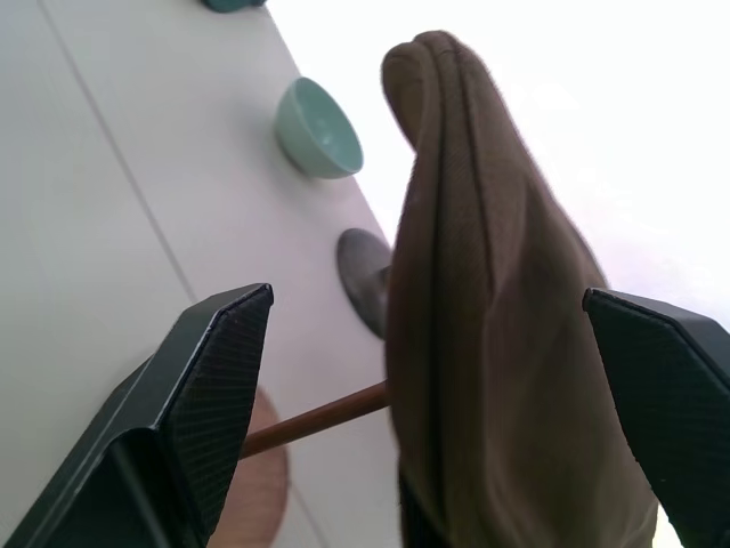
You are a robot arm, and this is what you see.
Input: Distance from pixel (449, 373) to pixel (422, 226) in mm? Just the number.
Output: 29
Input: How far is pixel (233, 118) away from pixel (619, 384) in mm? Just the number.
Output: 501
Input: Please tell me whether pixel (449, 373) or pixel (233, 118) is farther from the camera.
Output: pixel (233, 118)
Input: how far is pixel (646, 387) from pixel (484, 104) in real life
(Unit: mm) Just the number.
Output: 66
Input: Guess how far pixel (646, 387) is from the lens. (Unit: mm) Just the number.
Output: 81
